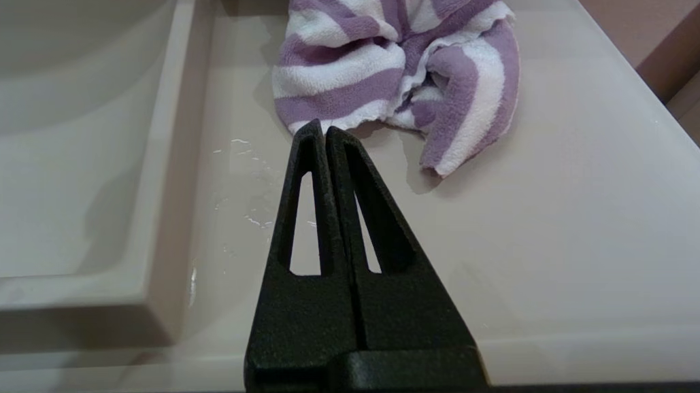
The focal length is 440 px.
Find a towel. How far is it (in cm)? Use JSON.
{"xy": [390, 39], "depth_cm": 31.6}
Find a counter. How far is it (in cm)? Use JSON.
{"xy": [573, 236], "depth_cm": 26.4}
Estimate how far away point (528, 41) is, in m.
0.375
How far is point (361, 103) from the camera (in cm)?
29.7
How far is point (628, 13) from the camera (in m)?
0.565
